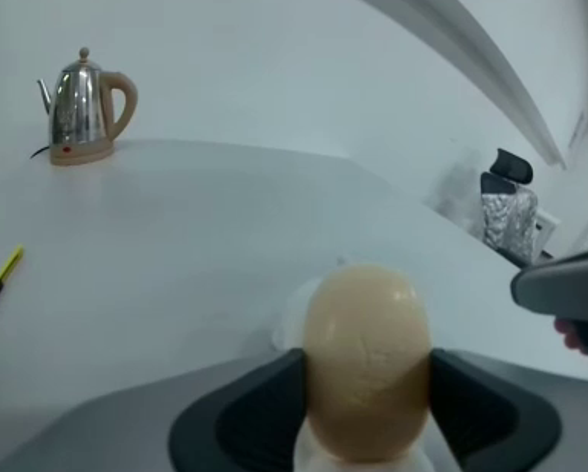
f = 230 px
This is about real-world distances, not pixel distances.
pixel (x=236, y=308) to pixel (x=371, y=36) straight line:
88 centimeters
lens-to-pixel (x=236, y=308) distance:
20 centimeters
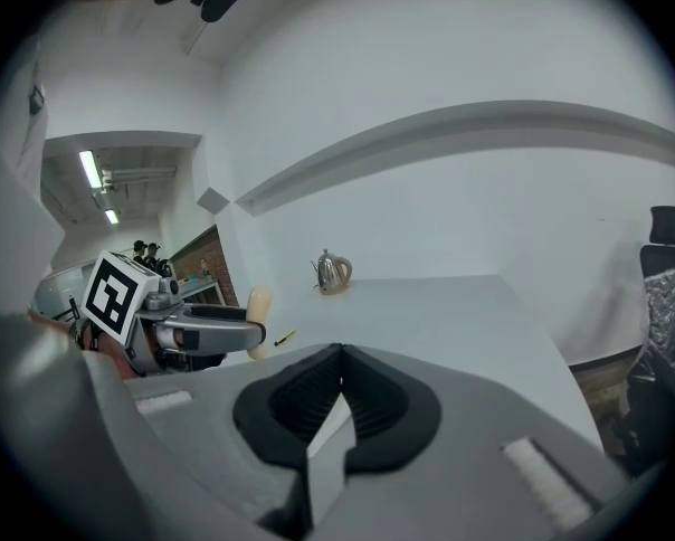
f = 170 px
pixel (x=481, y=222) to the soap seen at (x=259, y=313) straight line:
84 centimeters
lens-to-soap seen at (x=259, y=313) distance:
17 centimeters
